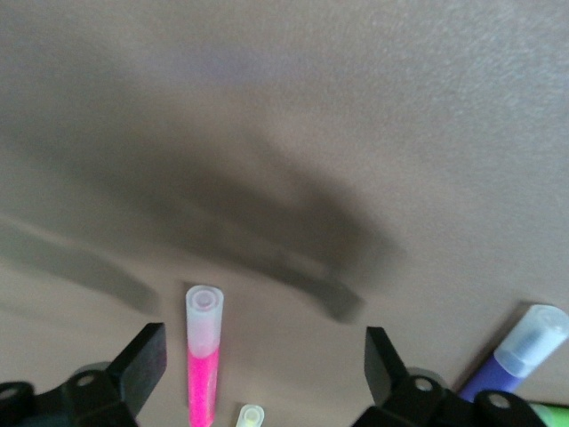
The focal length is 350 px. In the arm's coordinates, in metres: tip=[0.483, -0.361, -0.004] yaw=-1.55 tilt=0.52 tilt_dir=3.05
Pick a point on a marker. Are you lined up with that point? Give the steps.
Marker: at (542, 329)
Spot straight below the gripper: (266, 336)
Gap right in the image ≈ 0.117 m
Gap up in the image ≈ 0.023 m
Image right, in the arm's axes = (cos(yaw), sin(yaw)) = (cos(-1.55), sin(-1.55)) = (0.021, -1.000)
Image up, in the arm's axes = (-sin(yaw), cos(yaw)) = (1.000, 0.021)
Move = gap right * image right + gap up * image up = 0.117 * (0.021, -1.000) + 0.023 * (1.000, 0.021) = (0.025, -0.117) m
New position = tip + move = (0.483, -0.361) + (0.025, -0.117) = (0.508, -0.478) m
Distance to move = sqrt(0.025^2 + (-0.117)^2) = 0.120 m
Lined up (within 0.02 m)? 0.120 >= 0.02, so no
